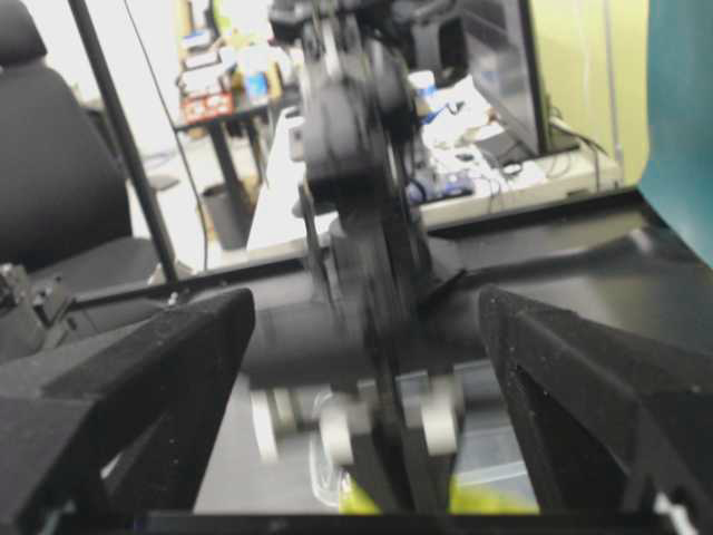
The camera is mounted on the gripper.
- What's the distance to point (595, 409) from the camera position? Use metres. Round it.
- 0.10 metres
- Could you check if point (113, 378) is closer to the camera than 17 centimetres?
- Yes
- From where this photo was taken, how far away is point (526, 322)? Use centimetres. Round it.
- 13 centimetres
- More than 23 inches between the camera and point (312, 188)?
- No
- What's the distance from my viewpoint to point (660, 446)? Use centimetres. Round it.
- 8 centimetres
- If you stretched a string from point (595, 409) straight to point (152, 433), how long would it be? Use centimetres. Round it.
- 7 centimetres
